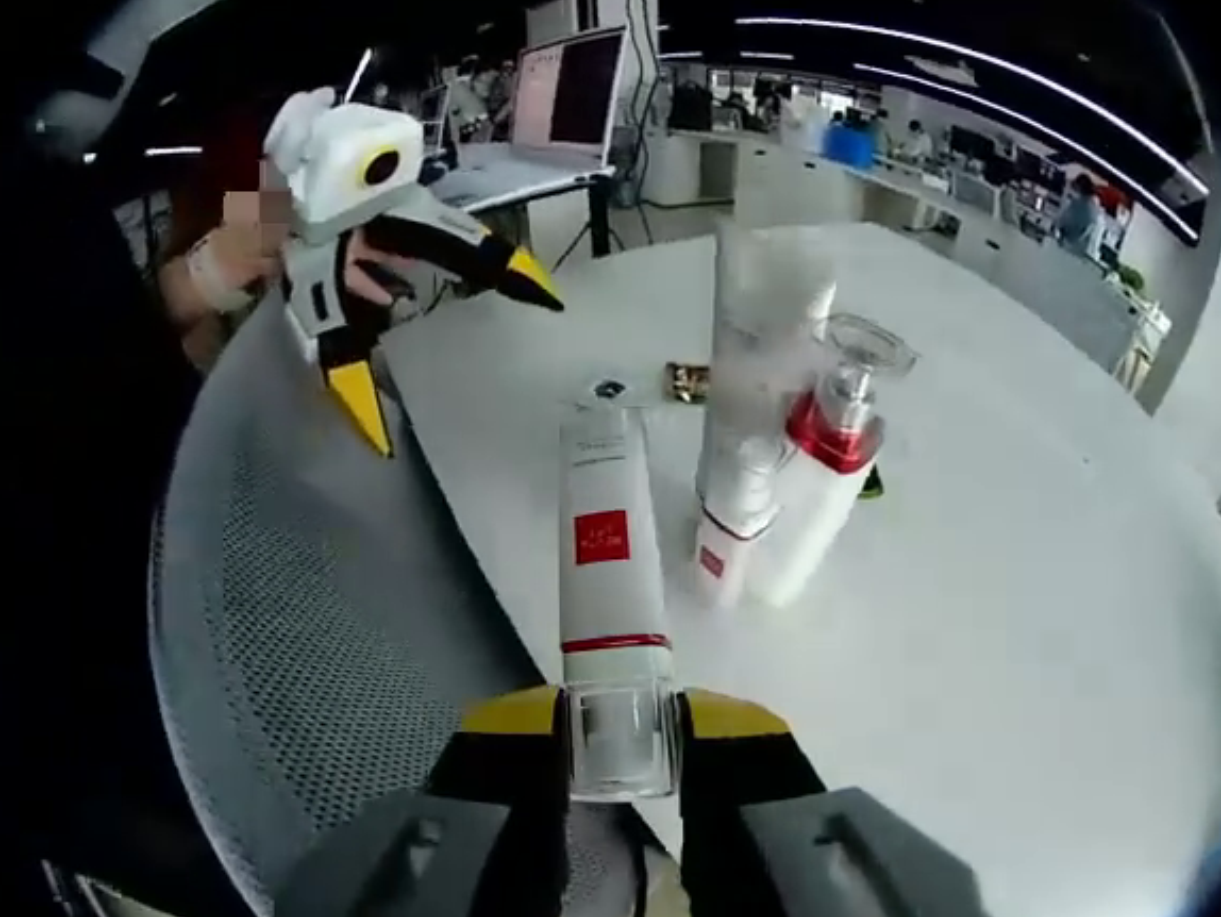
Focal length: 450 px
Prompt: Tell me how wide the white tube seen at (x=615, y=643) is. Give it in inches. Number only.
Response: 1.1

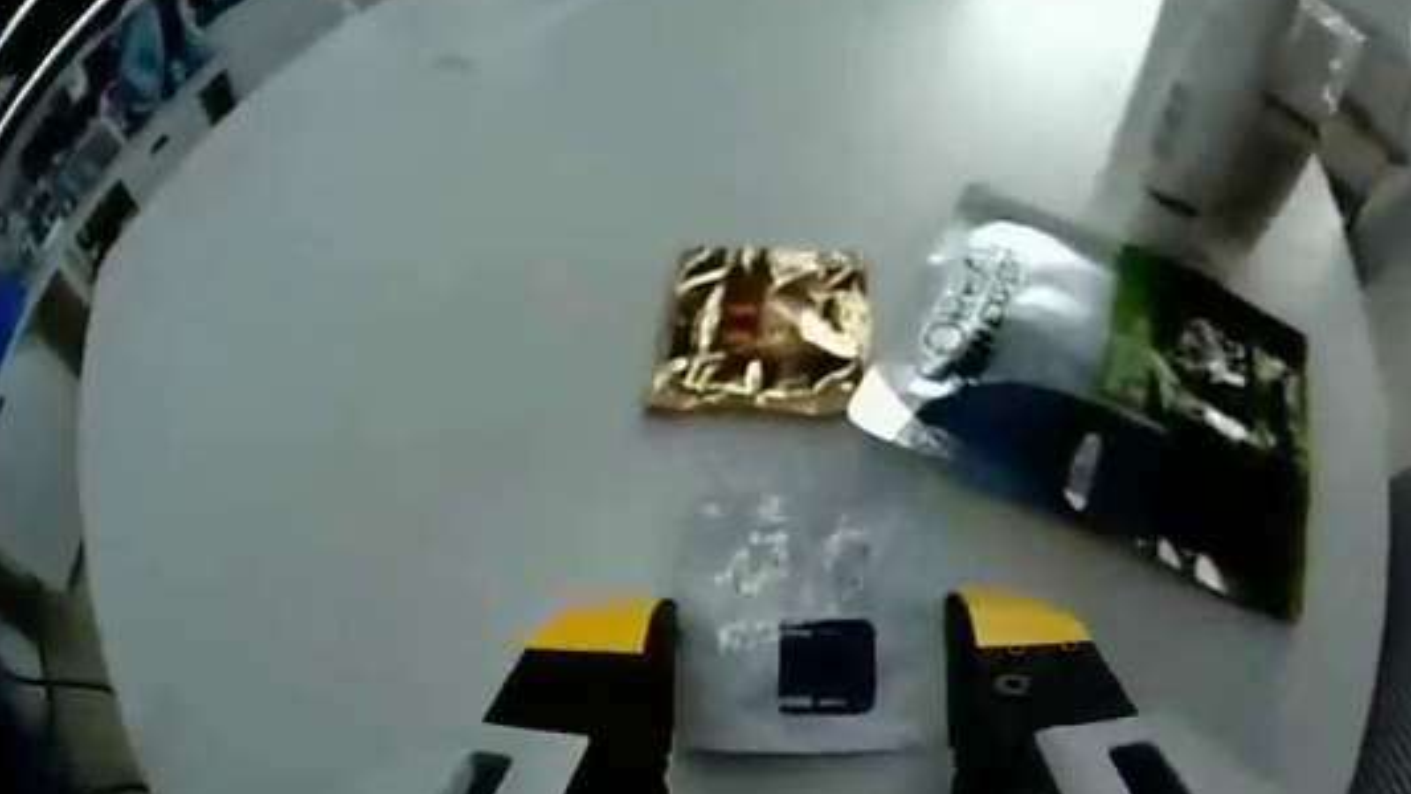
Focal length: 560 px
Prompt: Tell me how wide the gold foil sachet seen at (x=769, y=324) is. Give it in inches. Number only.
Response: 2.5

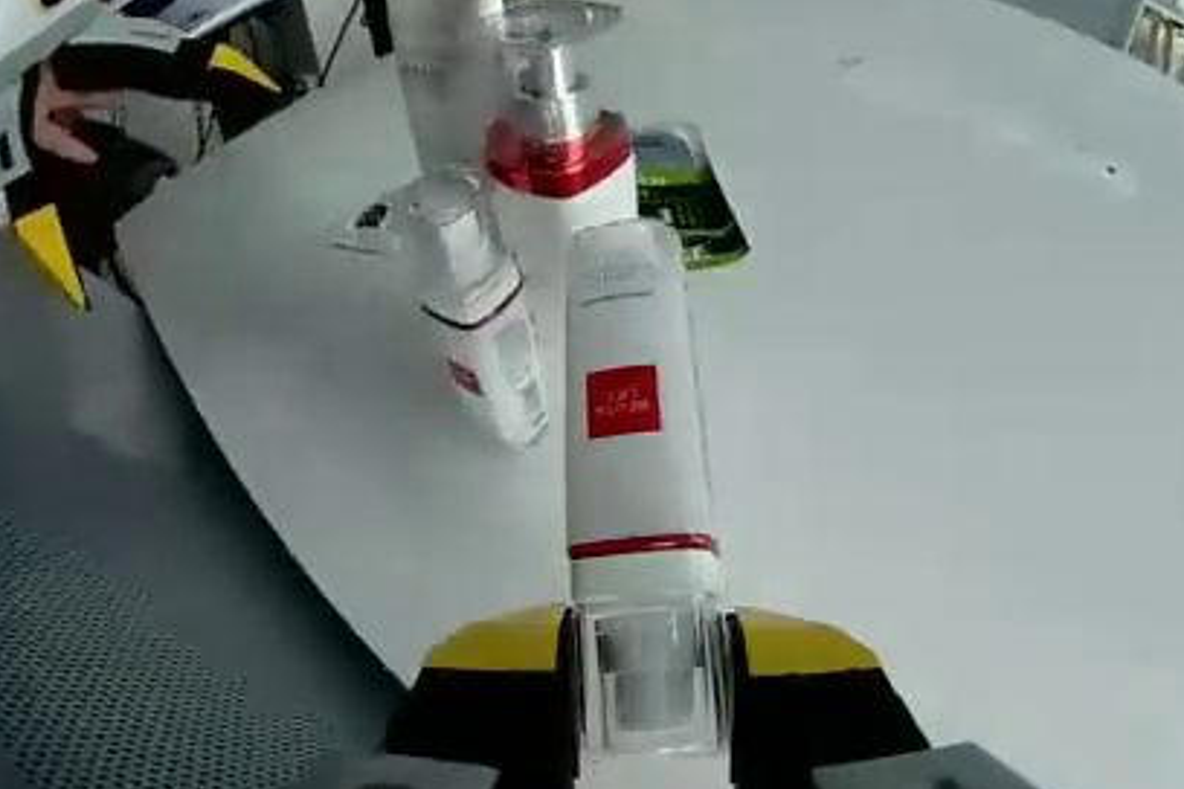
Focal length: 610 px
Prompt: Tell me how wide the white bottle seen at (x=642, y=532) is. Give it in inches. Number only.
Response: 1.0

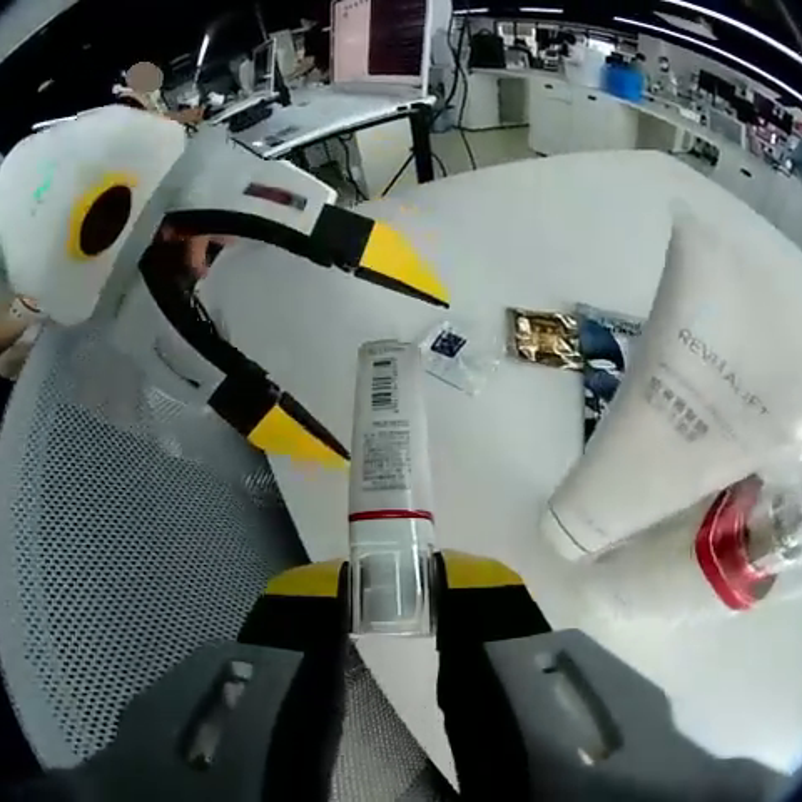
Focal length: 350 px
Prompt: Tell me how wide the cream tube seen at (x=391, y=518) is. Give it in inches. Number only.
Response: 1.1

